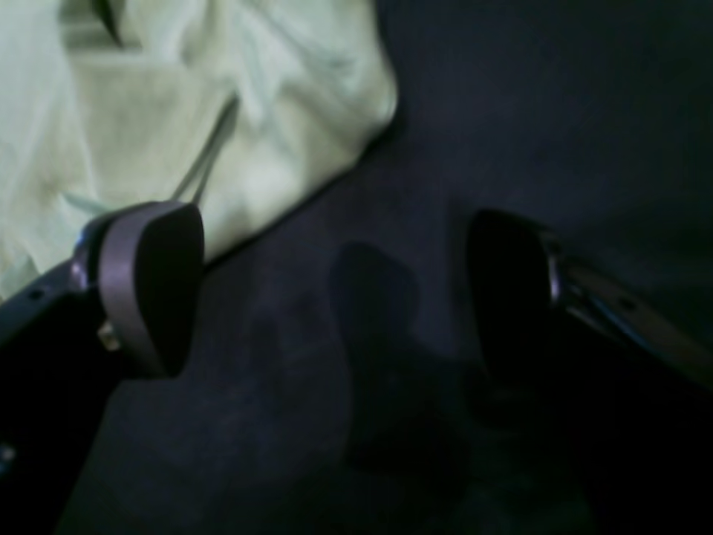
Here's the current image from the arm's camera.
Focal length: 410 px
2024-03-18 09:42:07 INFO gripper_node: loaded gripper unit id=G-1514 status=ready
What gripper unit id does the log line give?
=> G-1514
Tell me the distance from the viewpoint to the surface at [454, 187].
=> Around 6.1 in.
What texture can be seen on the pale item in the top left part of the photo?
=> Folds and wrinkles
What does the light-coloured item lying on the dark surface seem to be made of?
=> It seems to be made of soft fabric.
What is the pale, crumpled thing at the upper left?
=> It looks like a piece of cloth or a garment.
